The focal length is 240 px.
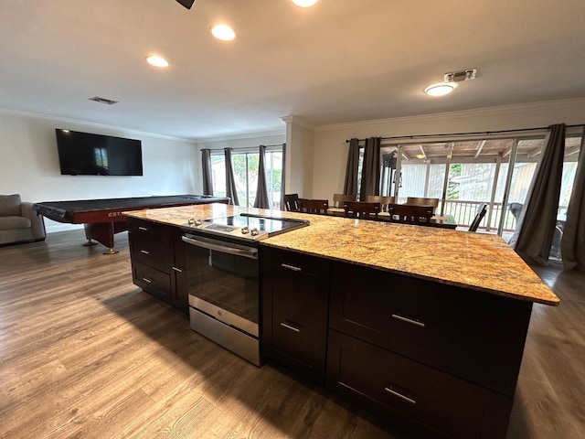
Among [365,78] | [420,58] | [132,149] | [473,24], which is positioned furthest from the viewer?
[132,149]

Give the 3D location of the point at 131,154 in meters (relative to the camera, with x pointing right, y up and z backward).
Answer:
(-3.94, 1.60, -5.86)

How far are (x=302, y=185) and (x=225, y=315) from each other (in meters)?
3.71

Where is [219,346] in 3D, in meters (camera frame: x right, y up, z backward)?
(-0.54, -0.94, -1.77)

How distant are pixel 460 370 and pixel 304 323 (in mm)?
714

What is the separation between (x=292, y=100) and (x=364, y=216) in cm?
195

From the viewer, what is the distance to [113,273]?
3.00 m

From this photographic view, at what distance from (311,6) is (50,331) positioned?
3055 mm

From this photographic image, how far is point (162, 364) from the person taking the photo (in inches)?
62.4

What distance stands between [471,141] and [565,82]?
4.31ft

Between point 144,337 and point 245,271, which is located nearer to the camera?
point 245,271

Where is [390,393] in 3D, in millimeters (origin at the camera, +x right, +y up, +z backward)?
(465, -824, -1134)

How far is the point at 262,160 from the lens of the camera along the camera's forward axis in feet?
20.0

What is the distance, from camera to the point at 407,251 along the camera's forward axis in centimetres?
125

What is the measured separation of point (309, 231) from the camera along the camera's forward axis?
167cm

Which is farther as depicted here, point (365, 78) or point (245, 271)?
point (365, 78)

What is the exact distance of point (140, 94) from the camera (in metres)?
3.33

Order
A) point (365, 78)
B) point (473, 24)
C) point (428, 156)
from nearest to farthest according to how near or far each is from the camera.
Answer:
point (473, 24)
point (365, 78)
point (428, 156)

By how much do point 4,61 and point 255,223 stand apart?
10.0 feet

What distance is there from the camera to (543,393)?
55.9 inches

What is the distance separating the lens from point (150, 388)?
55.2 inches

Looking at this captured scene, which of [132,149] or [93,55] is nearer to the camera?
[93,55]

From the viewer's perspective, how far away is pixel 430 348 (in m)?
1.02
